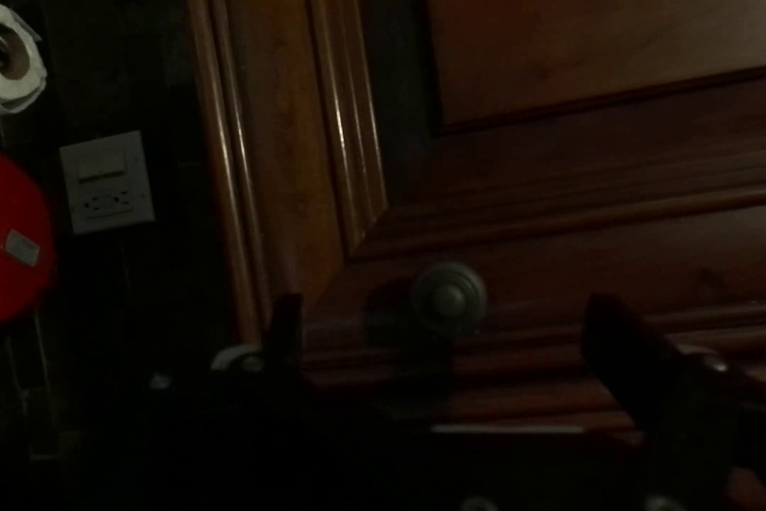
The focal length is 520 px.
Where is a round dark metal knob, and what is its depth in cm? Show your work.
Position in the image: (449, 299)
Opposite edges: (440, 262), (458, 336)
Span in the image = sqrt((458 - 440)**2 + (336 - 262)**2) = 76 px
Actual span ~ 2.7 cm
Depth = focal length * actual span / span in the image = 520 * 2.7 / 76 = 18.5 cm
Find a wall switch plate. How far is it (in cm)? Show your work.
Position in the image: (108, 192)
Opposite edges: (99, 139), (114, 227)
Span in the image = sqrt((114 - 99)**2 + (227 - 139)**2) = 89 px
Actual span ~ 11.1 cm
Depth = focal length * actual span / span in the image = 520 * 11.1 / 89 = 64.9 cm
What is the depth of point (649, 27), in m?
0.190
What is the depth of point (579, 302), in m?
0.204
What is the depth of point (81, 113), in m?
0.659
